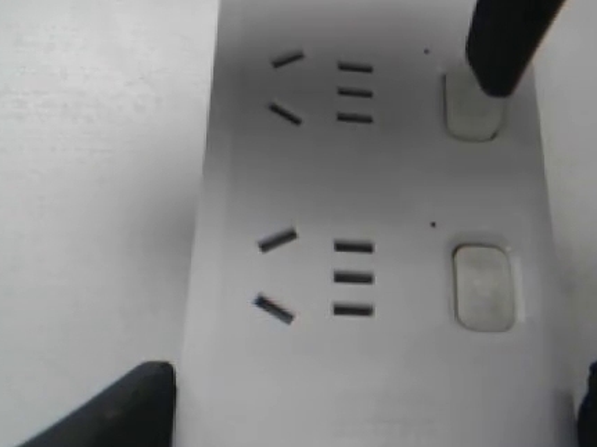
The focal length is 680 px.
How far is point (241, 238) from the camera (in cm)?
11.8
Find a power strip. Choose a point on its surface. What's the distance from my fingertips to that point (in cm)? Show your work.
Where the fingertips would meet: pixel (386, 438), depth ≈ 12.0 cm
Power strip: pixel (374, 426), depth ≈ 10.8 cm
Ahead = object depth − fingertip depth = 10.8 − 12.0 = -1.2 cm
Right of the fingertips ≈ -0.2 cm
Down from the fingertips ≈ -0.5 cm
Total distance = √(ahead² + right² + down²) = √((-1.2)² + (-0.2)² + (-0.5)²) = 1.3 cm
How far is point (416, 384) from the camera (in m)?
0.112
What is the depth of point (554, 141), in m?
0.181
